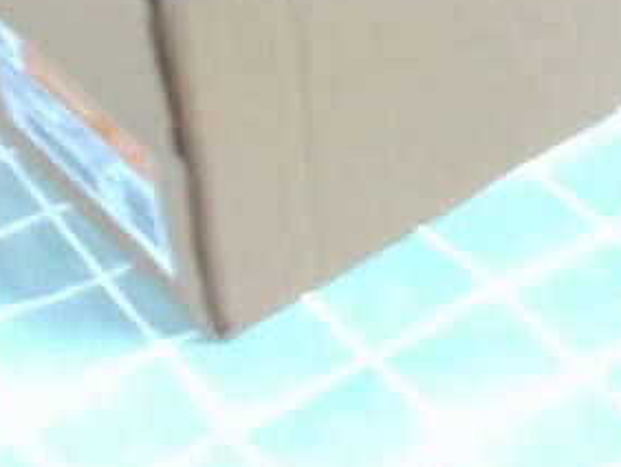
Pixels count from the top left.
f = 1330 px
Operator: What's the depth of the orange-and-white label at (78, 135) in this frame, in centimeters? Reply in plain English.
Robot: In this image, the depth of the orange-and-white label at (78, 135) is roughly 40.0 cm.
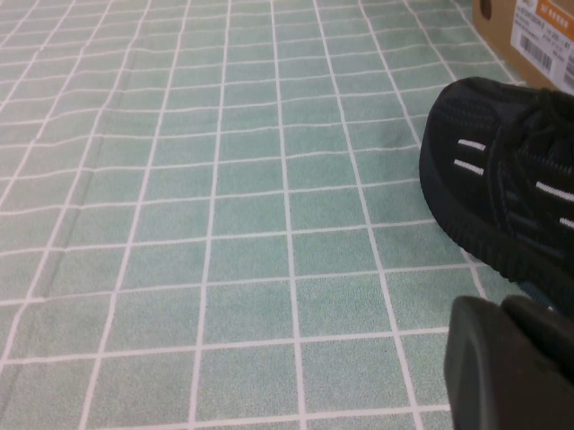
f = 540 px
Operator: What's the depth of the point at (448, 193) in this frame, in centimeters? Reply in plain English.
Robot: In this image, the depth of the point at (448, 193) is roughly 29.7 cm.
